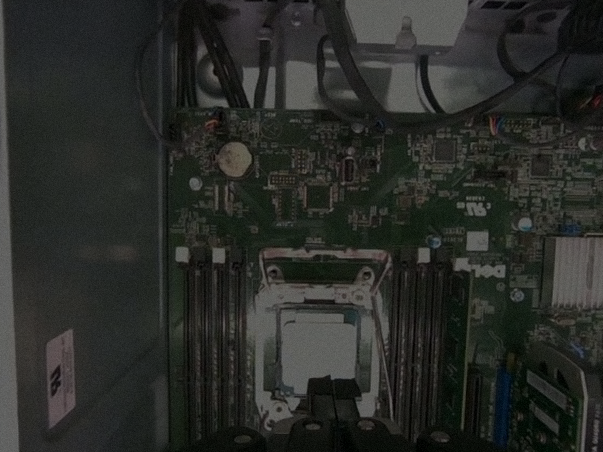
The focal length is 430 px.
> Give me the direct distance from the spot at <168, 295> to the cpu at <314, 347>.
The 3D distance between the spot at <168, 295> and the cpu at <314, 347> comes to 9.5 cm.
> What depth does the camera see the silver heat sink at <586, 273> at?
From the lens, the silver heat sink at <586, 273> is about 24.9 cm away.
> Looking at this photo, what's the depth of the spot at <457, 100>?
As far as I can tell, the spot at <457, 100> is 26.5 cm from the camera.
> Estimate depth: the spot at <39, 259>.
Measured from the camera, the spot at <39, 259> is 13.6 cm away.
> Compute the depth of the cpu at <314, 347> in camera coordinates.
From the lens, the cpu at <314, 347> is about 25.4 cm away.
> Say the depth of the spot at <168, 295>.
The depth at the spot at <168, 295> is 26.1 cm.
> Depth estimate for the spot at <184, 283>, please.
Relative to the camera, the spot at <184, 283> sits at a depth of 25.7 cm.
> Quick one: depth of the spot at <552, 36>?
As far as I can tell, the spot at <552, 36> is 26.4 cm from the camera.
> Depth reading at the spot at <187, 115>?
The depth at the spot at <187, 115> is 25.4 cm.
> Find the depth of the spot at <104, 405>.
Relative to the camera, the spot at <104, 405> sits at a depth of 18.4 cm.
